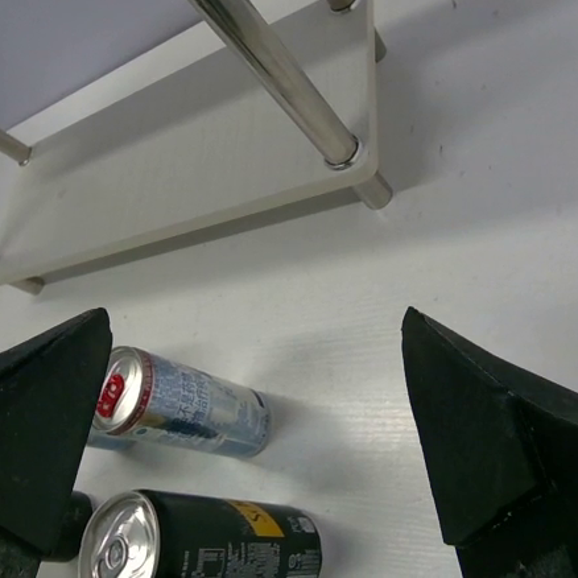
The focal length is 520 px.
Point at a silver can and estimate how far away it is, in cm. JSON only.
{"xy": [160, 400], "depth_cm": 30.5}
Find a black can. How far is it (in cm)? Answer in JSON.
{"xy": [145, 532], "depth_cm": 23.5}
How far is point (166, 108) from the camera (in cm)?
52.9
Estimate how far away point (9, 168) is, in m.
0.863
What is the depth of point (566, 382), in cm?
29.6
